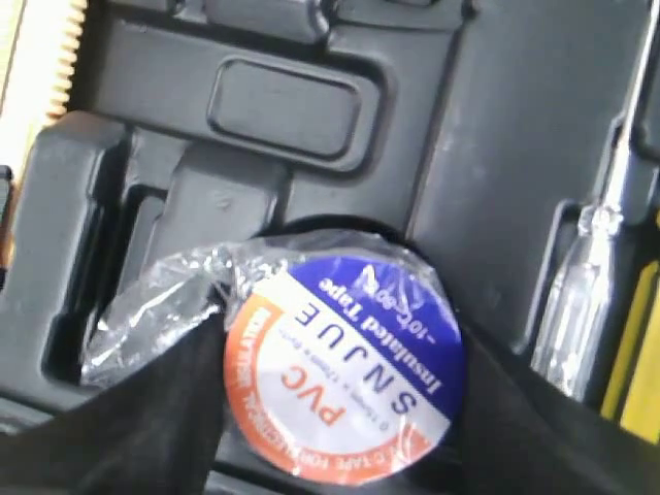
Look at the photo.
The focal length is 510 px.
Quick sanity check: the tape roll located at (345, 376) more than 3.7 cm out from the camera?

Yes

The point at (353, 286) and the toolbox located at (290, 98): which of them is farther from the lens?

The toolbox located at (290, 98)

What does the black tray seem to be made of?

It seems to be made of molded plastic.

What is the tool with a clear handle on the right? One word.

Screwdriver

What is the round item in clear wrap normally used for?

Insulating electrical wires

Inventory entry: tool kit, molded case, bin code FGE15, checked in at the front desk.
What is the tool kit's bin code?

The tool kit's bin code is FGE15.

